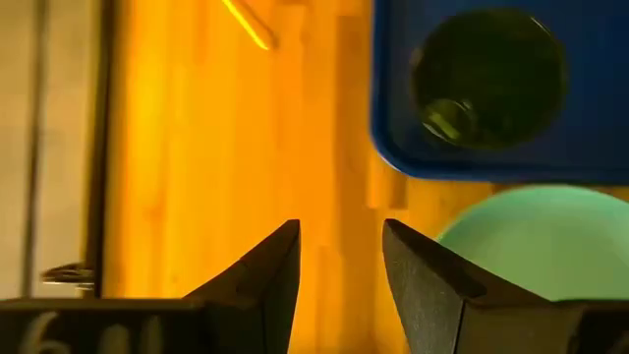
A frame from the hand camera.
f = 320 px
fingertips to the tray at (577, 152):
34cm
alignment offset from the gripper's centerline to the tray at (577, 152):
right by 26cm / down by 3cm
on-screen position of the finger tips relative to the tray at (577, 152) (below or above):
below
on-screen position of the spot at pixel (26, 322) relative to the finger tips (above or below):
below
